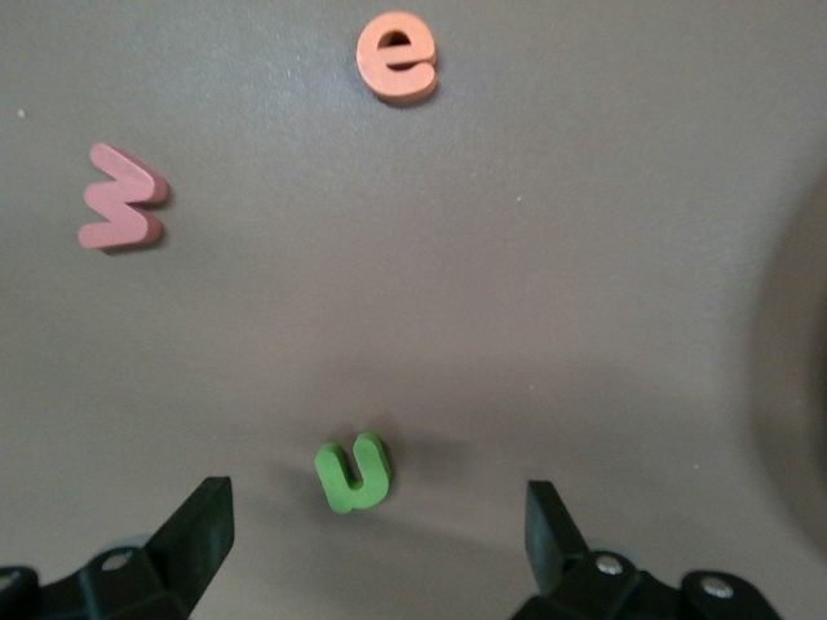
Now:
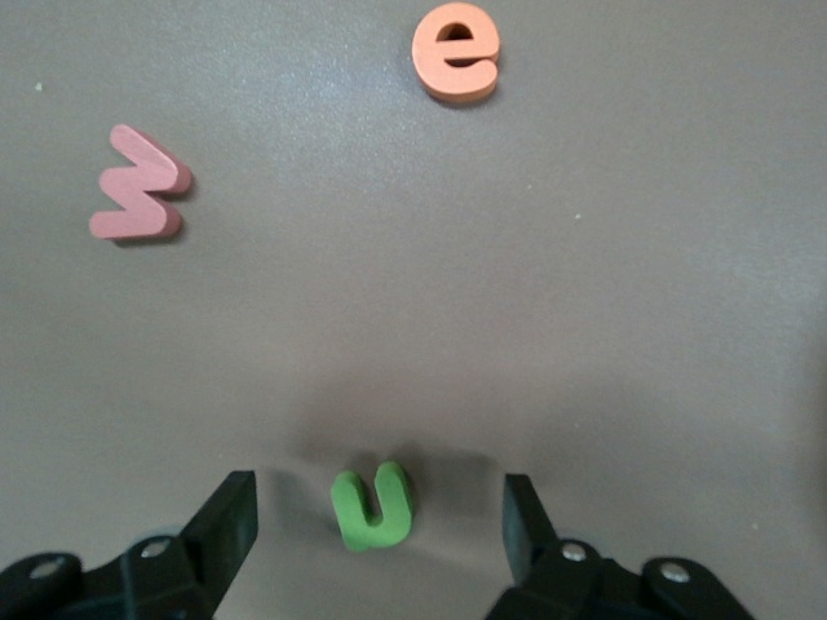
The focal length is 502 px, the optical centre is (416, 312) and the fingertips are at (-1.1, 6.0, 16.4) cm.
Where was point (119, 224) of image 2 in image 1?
[105, 234]
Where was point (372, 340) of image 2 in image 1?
[343, 323]
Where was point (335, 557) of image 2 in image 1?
[323, 520]
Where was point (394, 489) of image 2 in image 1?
[371, 456]
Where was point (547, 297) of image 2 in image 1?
[497, 274]
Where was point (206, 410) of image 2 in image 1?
[197, 396]
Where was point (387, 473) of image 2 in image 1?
[364, 442]
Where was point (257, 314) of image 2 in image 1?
[237, 307]
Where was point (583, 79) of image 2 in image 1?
[515, 73]
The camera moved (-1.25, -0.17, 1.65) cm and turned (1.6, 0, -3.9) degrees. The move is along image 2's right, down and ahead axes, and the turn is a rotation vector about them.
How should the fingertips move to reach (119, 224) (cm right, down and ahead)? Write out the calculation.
Match in image 1: (105, 234)
Lens distortion: small
Corrected for the turn = (105, 234) rotated by (-1.6, 0, 3.9) degrees = (112, 227)
Disparity in x = 112 - 119 = -7 px, too small to triangulate
Depth ≈ 15.6 cm
Right of the camera = (x - centre x) * depth / focal length = (119 - 416) * 15.6 / 502 = -9.2 cm
Down from the camera = (y - centre y) * depth / focal length = (224 - 312) * 15.6 / 502 = -2.7 cm
From the fingertips = (right, down, depth) - fingertips = (-9.2, -2.7, 15.6) - (-1.1, 6.0, 16.4) = (-8.1, -8.7, -0.8) cm
If I closed now, would that point be between the fingertips? no
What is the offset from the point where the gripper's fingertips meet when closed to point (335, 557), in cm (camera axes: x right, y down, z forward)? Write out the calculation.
Match in image 1: (323, 520)
Lens distortion: small
Corrected for the turn = (323, 520) rotated by (-1.6, 0, 3.9) degrees = (307, 530)
Disparity in x = 307 - 335 = -28 px
Pixels from centre = 307 - 416 = -109 px
Depth = (focal length * move right - pixels from centre * move ahead) / disparity = (502 * (-1.25) - (-109) * 1.65) / (-28) = (-627.5 - (-179.85)) / (-28) = -447.65 / (-28) = 16.0 cm
Right of the camera = (x - centre x) * depth / focal length = (335 - 416) * 16.0 / 502 = -2.6 cm
Down from the camera = (y - centre y) * depth / focal length = (557 - 312) * 16.0 / 502 = 7.8 cm
From the fingertips = (right, down, depth) - fingertips = (-2.6, 7.8, 16.0) - (-1.1, 6.0, 16.4) = (-1.5, 1.8, -0.4) cm
If I closed now, would that point be between the fingertips? no
